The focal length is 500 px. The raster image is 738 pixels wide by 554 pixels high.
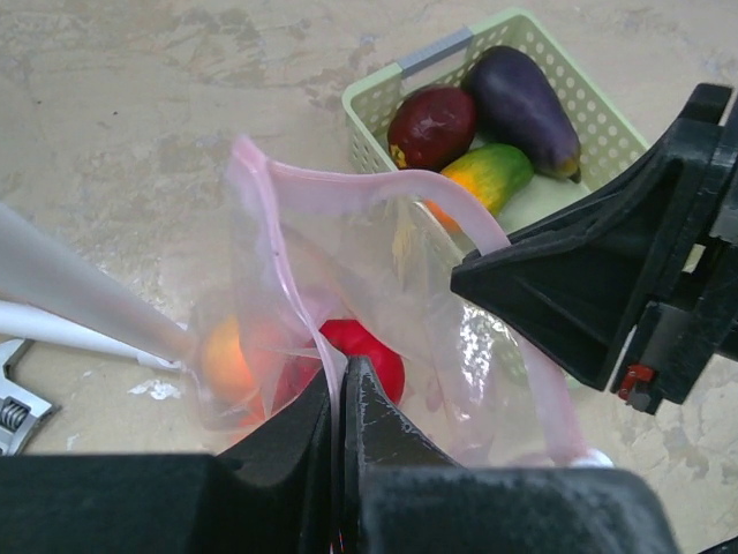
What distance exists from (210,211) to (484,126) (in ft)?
0.87

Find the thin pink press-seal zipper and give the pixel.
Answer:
(341,191)

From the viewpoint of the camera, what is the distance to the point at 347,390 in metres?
0.11

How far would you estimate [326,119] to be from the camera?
0.49 m

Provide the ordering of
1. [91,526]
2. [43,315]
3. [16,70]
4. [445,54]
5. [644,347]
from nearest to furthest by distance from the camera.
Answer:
[91,526] → [644,347] → [43,315] → [445,54] → [16,70]

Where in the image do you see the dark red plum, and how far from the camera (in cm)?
(435, 125), 42.5 cm

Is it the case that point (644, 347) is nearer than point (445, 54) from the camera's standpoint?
Yes

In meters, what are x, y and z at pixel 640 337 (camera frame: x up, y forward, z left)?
(-0.020, 0.164, -0.091)

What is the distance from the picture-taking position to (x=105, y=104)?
0.47m

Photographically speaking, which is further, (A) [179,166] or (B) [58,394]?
(A) [179,166]

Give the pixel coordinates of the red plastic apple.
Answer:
[369,352]

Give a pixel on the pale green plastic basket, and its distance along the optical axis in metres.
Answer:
[594, 95], 0.437 metres

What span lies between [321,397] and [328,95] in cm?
44.8

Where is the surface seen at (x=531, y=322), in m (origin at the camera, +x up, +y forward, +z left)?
(-0.019, 0.210, -0.069)

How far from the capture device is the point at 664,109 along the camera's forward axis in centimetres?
54.7

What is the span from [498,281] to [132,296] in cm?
18.0

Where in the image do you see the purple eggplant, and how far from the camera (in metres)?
(521, 104), 0.442 metres

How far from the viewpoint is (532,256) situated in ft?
0.62

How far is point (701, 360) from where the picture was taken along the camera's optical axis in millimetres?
150

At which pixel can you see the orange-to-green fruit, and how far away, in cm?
(484, 177), 42.5 cm

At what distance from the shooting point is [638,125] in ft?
1.76

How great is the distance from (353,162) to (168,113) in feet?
0.60

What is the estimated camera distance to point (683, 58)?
1.882 feet
